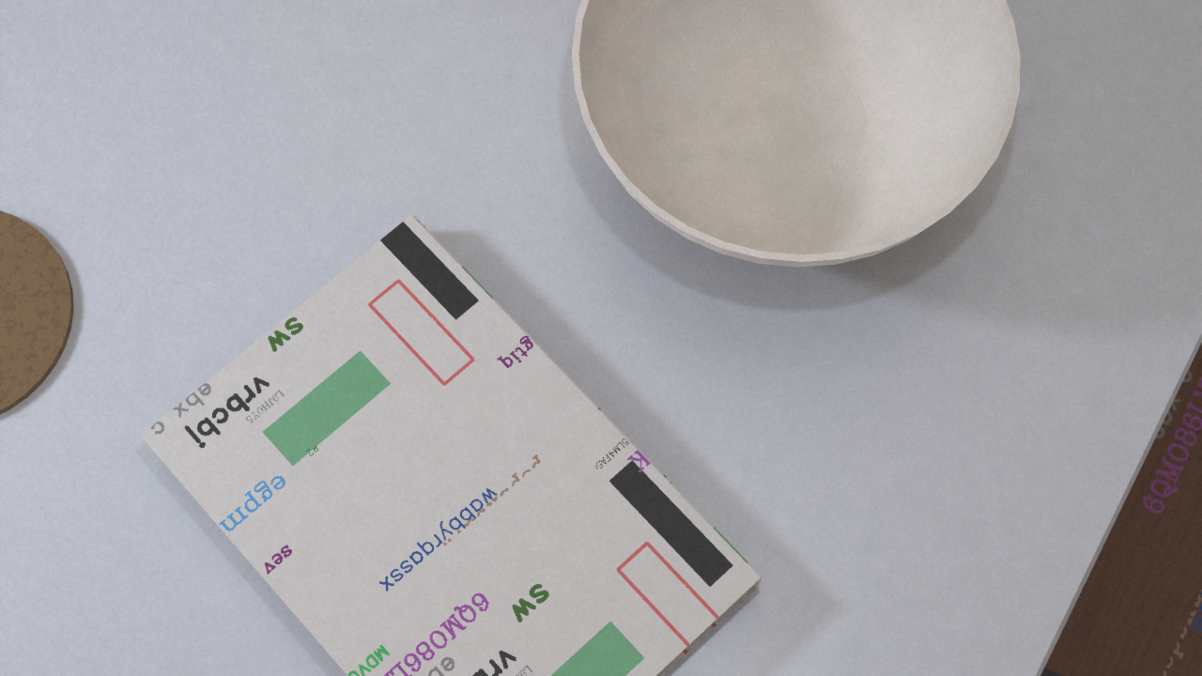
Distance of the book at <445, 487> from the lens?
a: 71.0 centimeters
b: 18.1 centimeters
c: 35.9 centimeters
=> a
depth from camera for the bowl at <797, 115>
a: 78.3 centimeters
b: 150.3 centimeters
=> a
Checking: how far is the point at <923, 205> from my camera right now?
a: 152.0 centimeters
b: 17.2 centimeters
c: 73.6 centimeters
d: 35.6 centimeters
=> c
